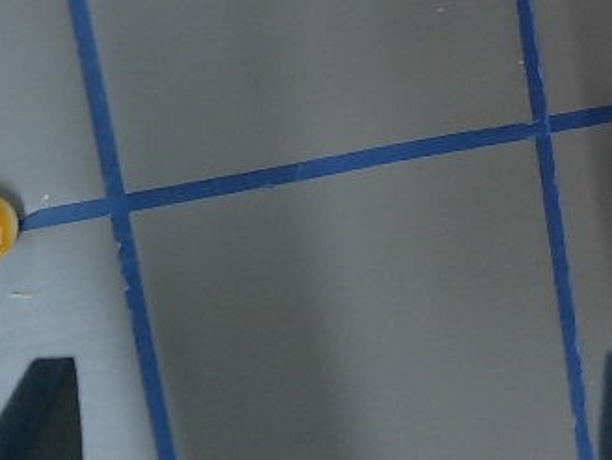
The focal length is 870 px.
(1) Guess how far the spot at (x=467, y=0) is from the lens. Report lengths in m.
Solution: 0.47 m
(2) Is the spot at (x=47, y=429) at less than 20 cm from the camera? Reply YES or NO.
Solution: YES
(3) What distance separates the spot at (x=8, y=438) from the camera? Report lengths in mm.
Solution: 117 mm
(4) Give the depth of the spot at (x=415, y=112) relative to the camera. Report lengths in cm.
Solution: 47 cm
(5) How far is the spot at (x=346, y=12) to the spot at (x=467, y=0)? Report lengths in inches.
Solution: 3 in
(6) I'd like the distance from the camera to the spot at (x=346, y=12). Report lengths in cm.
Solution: 46 cm
